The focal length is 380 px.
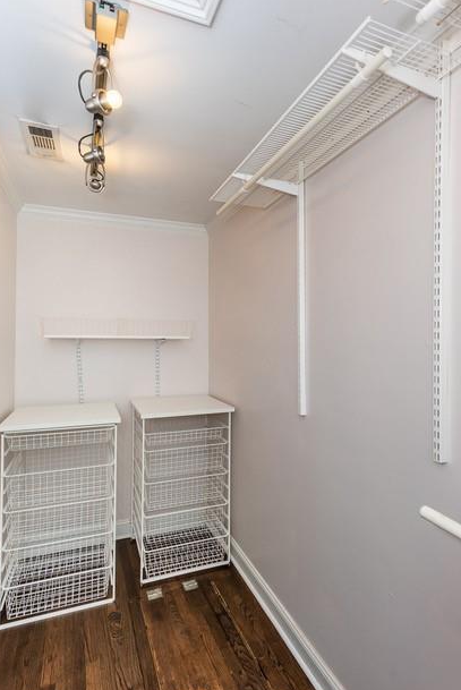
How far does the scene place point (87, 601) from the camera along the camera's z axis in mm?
2157

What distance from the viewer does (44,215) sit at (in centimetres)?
261

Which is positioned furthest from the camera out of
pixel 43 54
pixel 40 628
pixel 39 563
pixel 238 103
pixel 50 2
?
pixel 39 563

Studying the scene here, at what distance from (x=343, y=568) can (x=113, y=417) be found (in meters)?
1.39

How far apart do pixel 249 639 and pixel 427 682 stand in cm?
100

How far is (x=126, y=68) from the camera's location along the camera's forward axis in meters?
1.26

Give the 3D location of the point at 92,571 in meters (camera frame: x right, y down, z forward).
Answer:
(-0.81, 1.33, 2.25)

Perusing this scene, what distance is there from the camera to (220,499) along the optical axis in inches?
106

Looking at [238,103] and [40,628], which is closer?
[238,103]

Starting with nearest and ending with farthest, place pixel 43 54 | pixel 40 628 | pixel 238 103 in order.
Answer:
pixel 43 54, pixel 238 103, pixel 40 628

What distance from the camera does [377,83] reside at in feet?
3.71

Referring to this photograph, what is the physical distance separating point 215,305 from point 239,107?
5.09 ft

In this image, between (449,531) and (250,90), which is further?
(250,90)

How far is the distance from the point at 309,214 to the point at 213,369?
5.12 feet

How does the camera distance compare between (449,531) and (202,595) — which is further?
(202,595)

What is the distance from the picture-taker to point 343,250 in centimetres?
147

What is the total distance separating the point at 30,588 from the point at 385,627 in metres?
2.05

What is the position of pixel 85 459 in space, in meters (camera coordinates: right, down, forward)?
(-1.02, 0.81, 2.70)

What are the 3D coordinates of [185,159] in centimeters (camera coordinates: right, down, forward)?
(-23, -94, 192)

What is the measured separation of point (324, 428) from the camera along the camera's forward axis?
5.24 feet

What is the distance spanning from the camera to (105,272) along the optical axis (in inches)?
110

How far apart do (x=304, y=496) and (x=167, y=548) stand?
1.32 metres

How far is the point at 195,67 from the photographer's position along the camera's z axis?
1266mm
